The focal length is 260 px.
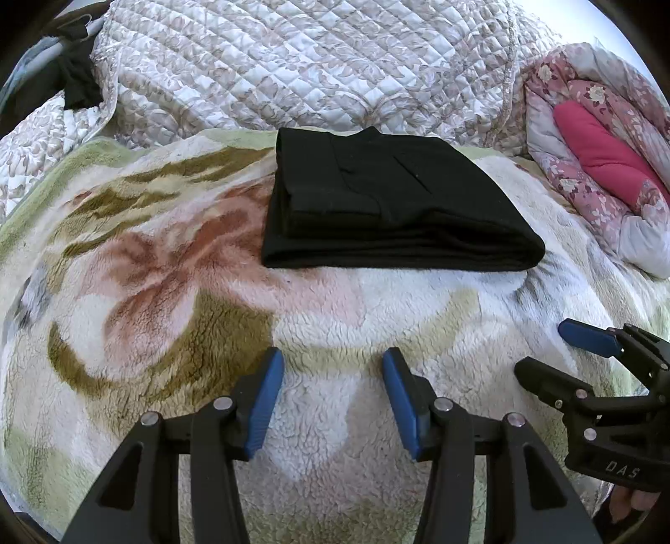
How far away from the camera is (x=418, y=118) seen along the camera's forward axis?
370 mm

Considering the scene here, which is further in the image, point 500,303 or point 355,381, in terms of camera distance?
point 500,303

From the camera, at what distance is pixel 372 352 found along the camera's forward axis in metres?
0.120

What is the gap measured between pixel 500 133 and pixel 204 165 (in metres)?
0.569

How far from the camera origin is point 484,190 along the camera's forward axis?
7.38 inches

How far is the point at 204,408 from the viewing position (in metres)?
0.070

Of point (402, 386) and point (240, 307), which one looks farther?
point (240, 307)

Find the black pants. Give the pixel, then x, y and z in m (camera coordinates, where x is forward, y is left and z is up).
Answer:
[385, 201], at (0.143, -0.032, 0.051)

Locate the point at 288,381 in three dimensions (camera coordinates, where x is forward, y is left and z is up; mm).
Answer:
(109, 19, -42)

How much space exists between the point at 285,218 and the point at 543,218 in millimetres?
316

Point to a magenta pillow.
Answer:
(603,155)

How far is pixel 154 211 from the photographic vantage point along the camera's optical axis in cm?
19.3

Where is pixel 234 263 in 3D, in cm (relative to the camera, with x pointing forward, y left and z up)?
(14.7, 5.8, 1.5)

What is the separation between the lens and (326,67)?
11.97 inches

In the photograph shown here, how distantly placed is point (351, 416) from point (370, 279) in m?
0.080

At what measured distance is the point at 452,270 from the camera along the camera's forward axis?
0.528 ft

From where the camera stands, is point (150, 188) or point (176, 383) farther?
point (150, 188)

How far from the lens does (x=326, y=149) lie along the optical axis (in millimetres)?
214

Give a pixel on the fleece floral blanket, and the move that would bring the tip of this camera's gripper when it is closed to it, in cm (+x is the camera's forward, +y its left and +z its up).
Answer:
(168,293), offset (1.2, 10.5, 3.1)

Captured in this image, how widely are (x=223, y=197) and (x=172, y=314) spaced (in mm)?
129

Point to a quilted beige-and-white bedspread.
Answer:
[314,63]
